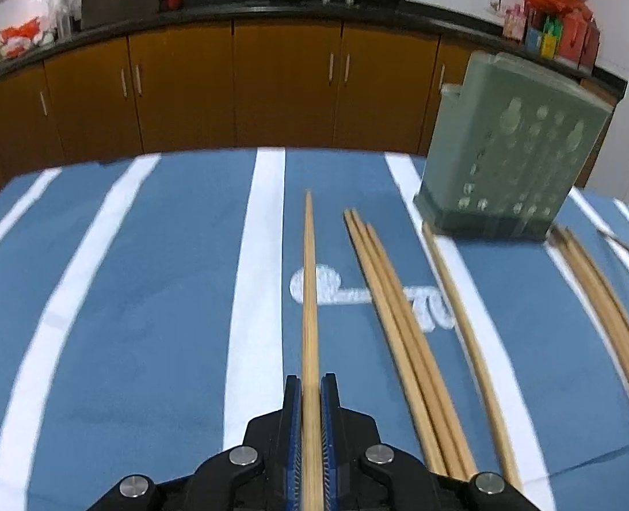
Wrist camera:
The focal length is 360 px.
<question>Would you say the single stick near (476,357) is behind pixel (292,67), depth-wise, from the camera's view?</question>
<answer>no</answer>
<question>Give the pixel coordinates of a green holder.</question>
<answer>(509,165)</answer>
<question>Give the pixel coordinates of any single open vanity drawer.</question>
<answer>No single open vanity drawer in view, so I can't say.</answer>
